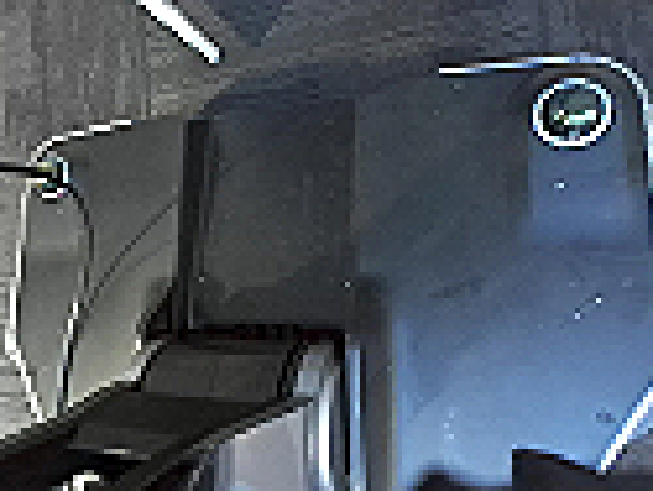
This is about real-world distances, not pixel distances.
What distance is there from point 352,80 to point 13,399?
2.927 feet

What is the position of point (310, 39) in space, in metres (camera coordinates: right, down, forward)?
(-0.026, -0.331, 0.733)

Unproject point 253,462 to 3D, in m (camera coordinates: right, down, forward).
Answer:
(-0.043, 0.127, 0.263)

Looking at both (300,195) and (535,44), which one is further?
(535,44)

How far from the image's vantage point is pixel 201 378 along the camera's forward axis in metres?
0.355

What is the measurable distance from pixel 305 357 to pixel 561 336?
0.200m

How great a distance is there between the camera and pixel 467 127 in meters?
0.410

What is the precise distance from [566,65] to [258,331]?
14.32 inches

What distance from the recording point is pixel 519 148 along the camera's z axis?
0.395 m

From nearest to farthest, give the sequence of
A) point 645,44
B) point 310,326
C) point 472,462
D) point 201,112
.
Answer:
point 472,462 → point 310,326 → point 645,44 → point 201,112

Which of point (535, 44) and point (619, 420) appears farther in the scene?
point (535, 44)

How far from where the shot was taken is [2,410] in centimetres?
87.2

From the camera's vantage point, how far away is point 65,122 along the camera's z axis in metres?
0.848

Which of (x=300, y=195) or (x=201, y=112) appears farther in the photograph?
(x=201, y=112)

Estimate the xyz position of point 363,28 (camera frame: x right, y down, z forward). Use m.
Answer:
(0.055, -0.334, 0.711)

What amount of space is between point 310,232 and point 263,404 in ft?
0.646

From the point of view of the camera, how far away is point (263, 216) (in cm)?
48.8

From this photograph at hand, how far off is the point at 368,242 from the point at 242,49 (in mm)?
508

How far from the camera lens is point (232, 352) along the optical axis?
0.373m

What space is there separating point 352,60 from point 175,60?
0.321 metres

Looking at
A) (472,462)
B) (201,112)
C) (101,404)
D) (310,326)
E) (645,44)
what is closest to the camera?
(101,404)

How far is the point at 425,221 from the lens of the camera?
0.409m

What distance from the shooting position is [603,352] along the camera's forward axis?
35.9cm
